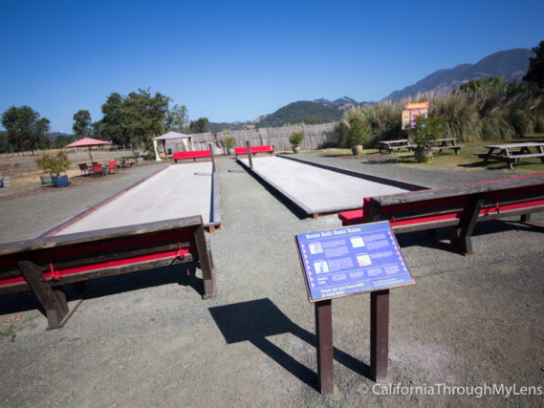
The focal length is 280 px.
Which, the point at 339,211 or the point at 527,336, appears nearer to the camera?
the point at 527,336

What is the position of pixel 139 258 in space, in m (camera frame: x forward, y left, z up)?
(3.07, 1.42, -0.58)

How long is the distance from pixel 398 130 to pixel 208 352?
21510mm

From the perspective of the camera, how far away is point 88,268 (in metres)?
2.98

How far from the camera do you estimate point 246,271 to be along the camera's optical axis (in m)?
3.82

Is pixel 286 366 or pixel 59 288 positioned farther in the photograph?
pixel 59 288

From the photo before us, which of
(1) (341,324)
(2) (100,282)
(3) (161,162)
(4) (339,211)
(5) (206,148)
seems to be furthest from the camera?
(5) (206,148)

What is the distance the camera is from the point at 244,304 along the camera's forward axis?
3130mm

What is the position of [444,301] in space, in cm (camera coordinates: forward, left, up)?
(285, -176, -100)

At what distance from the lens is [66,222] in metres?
6.33

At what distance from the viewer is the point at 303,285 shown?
3.39 metres

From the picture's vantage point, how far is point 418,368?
6.91 ft

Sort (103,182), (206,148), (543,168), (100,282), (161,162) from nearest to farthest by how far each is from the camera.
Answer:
(100,282), (543,168), (103,182), (161,162), (206,148)

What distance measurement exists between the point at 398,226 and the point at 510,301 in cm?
126

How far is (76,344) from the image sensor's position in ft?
9.00

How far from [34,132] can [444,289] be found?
9822cm

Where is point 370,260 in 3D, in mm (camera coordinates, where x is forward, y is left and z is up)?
(1853, -653, -373)

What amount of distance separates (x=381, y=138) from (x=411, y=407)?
21576 millimetres

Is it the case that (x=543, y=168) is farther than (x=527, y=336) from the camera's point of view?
Yes

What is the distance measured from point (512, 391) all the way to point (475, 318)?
78cm

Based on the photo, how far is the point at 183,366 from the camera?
2340 mm

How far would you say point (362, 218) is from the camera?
12.0ft

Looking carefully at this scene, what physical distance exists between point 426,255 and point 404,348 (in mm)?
1904
